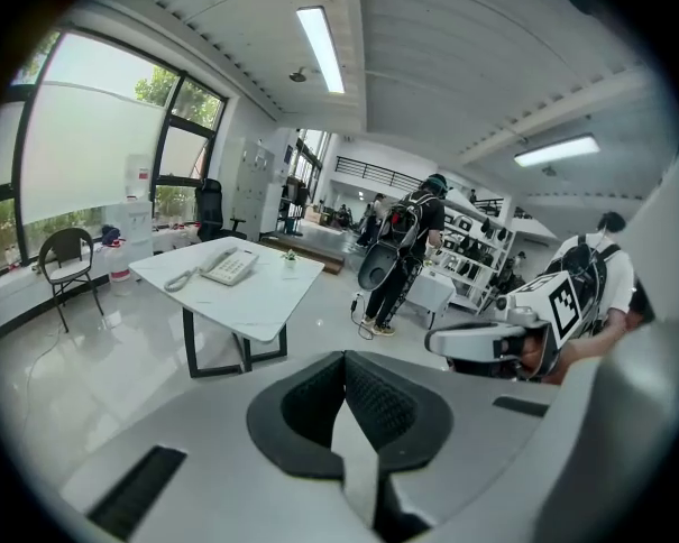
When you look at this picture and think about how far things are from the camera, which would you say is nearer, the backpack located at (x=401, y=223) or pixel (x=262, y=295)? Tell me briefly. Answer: Pixel (x=262, y=295), by the look of it.
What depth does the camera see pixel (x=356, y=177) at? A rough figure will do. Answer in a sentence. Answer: It's about 471 cm away.
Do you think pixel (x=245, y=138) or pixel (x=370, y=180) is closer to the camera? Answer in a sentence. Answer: Pixel (x=245, y=138) is nearer.
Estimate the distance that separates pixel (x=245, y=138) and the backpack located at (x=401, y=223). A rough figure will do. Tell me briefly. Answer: Approximately 253 cm.
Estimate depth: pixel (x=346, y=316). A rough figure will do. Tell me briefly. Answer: 187 cm from the camera.
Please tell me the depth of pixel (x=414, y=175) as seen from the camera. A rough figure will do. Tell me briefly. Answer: About 438 cm.
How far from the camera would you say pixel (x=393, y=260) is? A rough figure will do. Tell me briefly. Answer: 131 cm.
